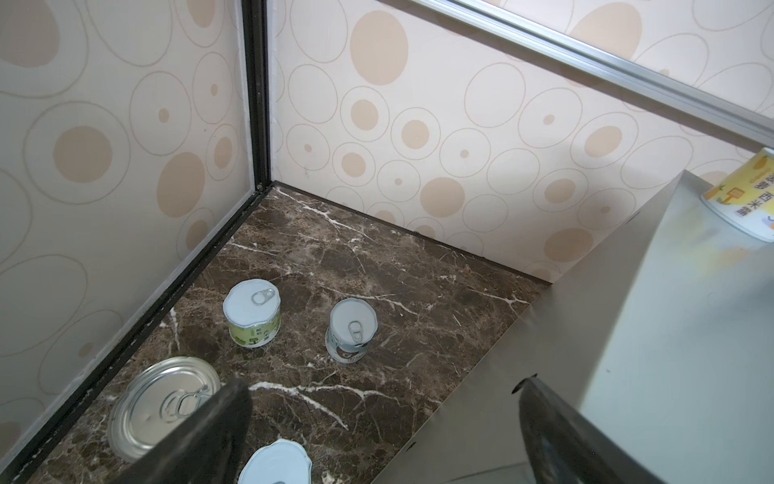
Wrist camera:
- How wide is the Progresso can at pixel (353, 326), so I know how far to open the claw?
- 6.7 centimetres.
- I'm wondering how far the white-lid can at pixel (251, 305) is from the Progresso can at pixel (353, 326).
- 15.1 centimetres.
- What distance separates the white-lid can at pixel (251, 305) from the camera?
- 39.1 centimetres.
